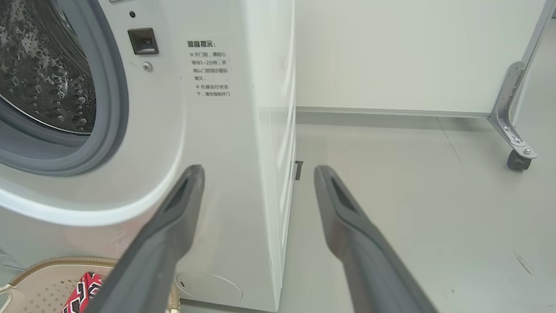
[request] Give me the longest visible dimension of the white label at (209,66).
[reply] 5.0 centimetres
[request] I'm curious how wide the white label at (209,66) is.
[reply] 3.6 centimetres
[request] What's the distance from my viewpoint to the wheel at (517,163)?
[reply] 69.3 centimetres
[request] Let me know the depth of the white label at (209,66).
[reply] 22.1 centimetres
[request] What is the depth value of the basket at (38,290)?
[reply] 45.3 centimetres
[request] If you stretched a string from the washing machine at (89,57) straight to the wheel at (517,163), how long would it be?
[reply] 94.7 centimetres
